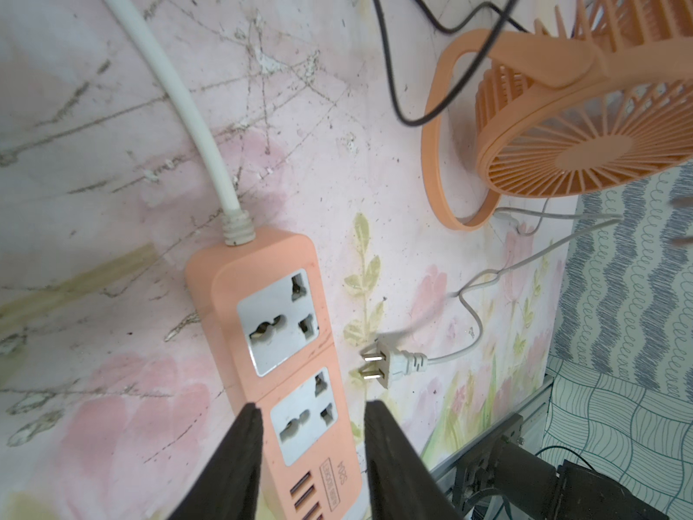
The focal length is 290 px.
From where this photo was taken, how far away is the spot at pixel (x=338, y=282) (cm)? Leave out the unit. 18.6
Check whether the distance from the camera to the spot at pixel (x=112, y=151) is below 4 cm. No
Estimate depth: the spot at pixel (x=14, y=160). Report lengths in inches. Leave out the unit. 3.1
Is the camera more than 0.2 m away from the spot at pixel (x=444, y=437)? Yes
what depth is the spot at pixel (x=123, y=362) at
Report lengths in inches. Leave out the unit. 4.2
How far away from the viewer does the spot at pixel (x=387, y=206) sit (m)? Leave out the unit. 0.207
